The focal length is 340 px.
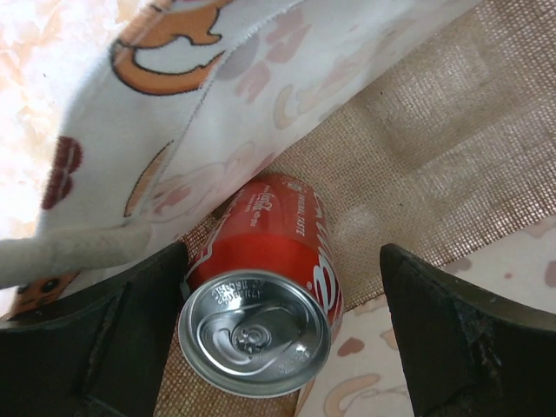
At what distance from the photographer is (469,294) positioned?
89 millimetres

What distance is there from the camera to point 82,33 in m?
0.211

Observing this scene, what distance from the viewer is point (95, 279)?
0.330 ft

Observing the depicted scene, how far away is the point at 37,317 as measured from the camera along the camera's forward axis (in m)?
0.073

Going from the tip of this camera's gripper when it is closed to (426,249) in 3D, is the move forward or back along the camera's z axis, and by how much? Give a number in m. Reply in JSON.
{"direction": "forward", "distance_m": 0.073}

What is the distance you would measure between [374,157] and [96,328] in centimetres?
17.8

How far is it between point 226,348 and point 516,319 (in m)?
0.085

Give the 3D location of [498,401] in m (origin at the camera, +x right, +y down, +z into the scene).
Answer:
(0.045, 0.040, 0.070)

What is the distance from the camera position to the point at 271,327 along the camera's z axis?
0.372ft

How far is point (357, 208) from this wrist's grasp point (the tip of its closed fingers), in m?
0.088

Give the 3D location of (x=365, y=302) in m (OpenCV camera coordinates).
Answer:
(0.054, 0.061, 0.220)

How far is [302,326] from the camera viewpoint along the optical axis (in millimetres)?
113

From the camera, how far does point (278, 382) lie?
0.117 meters

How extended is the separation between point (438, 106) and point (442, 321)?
153 mm

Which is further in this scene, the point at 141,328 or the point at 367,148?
the point at 367,148

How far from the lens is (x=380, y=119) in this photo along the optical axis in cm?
20.6

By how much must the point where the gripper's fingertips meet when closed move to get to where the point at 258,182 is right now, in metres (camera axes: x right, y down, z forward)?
(-0.015, -0.035, 0.046)

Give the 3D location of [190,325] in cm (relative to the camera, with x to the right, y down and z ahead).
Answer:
(-3.0, 3.9, 11.2)

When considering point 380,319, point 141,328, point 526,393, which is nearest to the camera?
point 526,393

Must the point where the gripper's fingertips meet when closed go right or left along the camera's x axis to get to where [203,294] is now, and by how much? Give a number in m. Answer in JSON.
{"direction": "left", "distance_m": 0.027}

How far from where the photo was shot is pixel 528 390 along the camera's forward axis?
62 millimetres

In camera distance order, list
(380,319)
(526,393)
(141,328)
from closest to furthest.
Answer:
1. (526,393)
2. (141,328)
3. (380,319)

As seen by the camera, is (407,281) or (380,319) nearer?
(407,281)

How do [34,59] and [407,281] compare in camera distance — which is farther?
[34,59]

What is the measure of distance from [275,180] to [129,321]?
0.121 m

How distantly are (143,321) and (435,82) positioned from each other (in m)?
0.197

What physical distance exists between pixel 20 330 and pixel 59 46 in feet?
0.729
